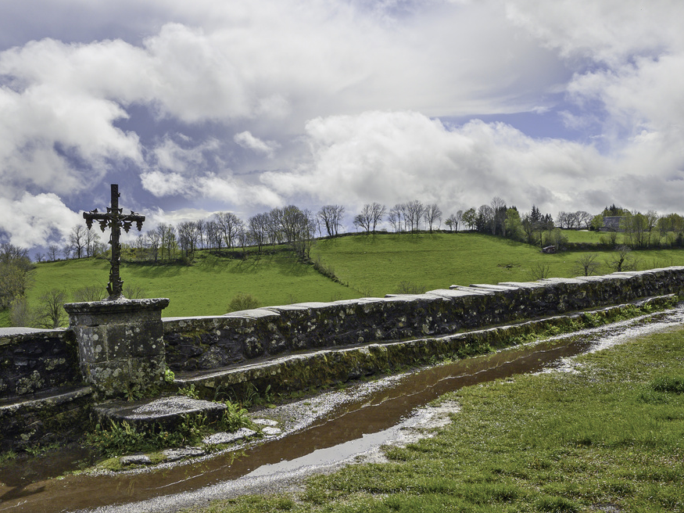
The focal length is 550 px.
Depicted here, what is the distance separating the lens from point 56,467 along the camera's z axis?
4.99 meters

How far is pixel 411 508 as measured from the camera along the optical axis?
371 cm

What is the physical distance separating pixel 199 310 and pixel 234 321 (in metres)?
26.0

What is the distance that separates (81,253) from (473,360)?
970cm

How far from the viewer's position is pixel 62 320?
35937mm

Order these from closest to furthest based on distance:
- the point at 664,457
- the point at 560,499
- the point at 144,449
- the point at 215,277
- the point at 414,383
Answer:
the point at 560,499 → the point at 664,457 → the point at 144,449 → the point at 414,383 → the point at 215,277

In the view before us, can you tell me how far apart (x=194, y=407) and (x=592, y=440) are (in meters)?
3.73

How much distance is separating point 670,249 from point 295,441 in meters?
29.0

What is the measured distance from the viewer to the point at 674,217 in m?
27.0

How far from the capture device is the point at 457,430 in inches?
221

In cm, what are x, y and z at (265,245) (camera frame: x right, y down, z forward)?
(-539, -80, 3774)

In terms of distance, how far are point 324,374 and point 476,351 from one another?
3218 millimetres

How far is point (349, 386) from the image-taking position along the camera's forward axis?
7.87m

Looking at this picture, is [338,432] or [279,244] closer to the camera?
[338,432]

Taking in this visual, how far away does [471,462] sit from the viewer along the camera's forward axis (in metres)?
4.60

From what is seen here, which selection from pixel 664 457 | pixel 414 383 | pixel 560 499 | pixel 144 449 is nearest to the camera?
pixel 560 499

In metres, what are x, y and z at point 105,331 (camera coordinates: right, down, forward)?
(-2.63, 0.84, 5.97)

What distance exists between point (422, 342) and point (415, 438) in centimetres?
383

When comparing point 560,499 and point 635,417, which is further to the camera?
point 635,417

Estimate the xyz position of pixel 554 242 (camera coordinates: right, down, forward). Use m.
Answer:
(14.21, -1.04, 38.53)

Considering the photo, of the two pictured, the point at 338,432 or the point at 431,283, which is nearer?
the point at 338,432

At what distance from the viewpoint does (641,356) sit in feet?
28.2

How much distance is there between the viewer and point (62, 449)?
5.50 m
